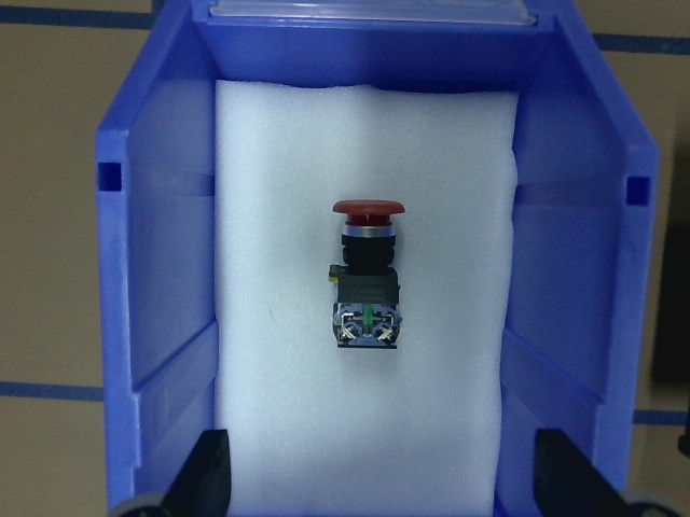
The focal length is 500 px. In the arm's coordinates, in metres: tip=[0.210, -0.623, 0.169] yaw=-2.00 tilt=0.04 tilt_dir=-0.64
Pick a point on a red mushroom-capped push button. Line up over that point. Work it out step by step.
Red mushroom-capped push button: at (364, 212)
Where the gripper would land: (371, 353)
Gap right in the picture ≈ -0.002 m
Gap up in the picture ≈ 0.076 m
Picture right, in the arm's axes = (cos(yaw), sin(yaw)) = (cos(-2.00), sin(-2.00)) = (-0.416, -0.909)
Picture up, in the arm's axes = (-sin(yaw), cos(yaw)) = (0.909, -0.416)
Move = gap right × picture right + gap up × picture up = -0.002 × (-0.416, -0.909) + 0.076 × (0.909, -0.416) = (0.070, -0.030) m
New position = tip + move = (0.210, -0.623) + (0.070, -0.030) = (0.280, -0.653) m
Distance to move = √(0.070² + (-0.030)²) = 0.076 m
Already lined up (within 0.02 m)? 0.076 ≥ 0.02, so no
